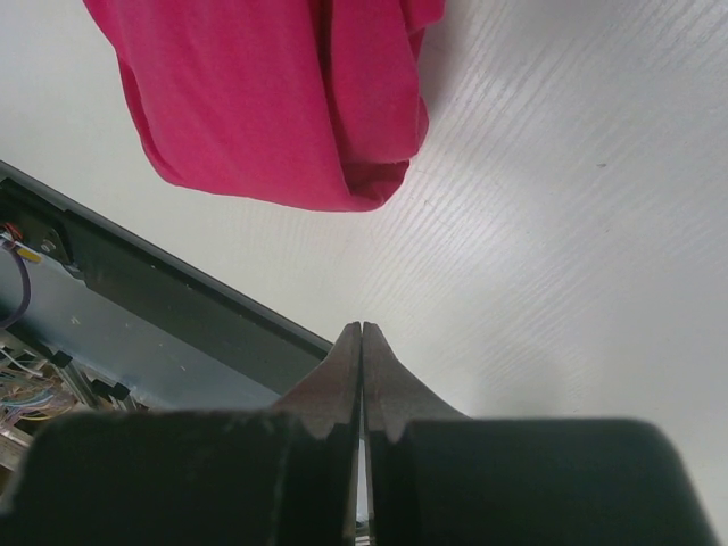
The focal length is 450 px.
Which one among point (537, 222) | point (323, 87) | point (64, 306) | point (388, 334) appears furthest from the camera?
point (64, 306)

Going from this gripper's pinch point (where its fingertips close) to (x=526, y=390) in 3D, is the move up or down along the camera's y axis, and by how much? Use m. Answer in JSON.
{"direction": "down", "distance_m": 0.070}

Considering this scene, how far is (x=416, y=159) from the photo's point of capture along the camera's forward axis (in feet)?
0.729

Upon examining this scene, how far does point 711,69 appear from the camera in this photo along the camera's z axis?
15.4 cm

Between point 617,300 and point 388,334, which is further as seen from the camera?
point 388,334

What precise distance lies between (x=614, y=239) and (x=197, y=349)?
1.508ft

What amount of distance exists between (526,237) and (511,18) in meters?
0.106

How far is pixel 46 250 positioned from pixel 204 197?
0.264 meters

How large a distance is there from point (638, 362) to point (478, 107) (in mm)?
192

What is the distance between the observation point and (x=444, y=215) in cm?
24.1

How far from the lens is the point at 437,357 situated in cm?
34.9

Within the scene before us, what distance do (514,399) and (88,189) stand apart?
39.2 cm

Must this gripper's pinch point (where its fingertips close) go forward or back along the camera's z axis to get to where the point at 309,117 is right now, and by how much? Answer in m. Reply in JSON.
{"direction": "forward", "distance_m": 0.030}

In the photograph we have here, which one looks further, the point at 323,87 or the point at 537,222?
the point at 537,222

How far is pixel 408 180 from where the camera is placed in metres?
0.233

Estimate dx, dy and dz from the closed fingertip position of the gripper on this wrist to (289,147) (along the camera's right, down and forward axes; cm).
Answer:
(-3.2, -7.5, 4.5)

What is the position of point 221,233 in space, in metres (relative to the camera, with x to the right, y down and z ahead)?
(-0.109, -0.033, 0.336)

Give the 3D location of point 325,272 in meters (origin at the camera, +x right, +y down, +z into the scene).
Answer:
(-0.028, -0.003, 0.321)

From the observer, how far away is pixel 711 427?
0.290 m

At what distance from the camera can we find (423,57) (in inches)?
7.28

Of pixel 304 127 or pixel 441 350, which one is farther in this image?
pixel 441 350

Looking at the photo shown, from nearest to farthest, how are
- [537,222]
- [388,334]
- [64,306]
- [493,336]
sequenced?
1. [537,222]
2. [493,336]
3. [388,334]
4. [64,306]

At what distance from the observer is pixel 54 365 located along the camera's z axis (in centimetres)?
81.0

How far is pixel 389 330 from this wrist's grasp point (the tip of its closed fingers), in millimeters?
198

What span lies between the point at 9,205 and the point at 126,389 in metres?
0.506

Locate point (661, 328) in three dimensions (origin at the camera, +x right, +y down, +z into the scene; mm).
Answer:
(166, 29, 244)

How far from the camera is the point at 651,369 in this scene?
0.887 ft
